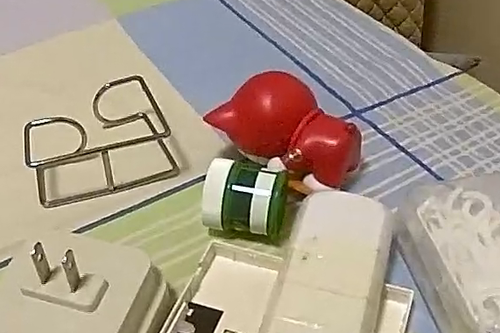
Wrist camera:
Horizontal move in the image needed to bring the plug adapter to the green-and-white roll: right.
For the long white case near column 320, row 331 versus the green-and-white roll in the camera frame, the vertical direction is down.
Since the red toy won't move, the plug adapter must go to the right in the image to meet it.
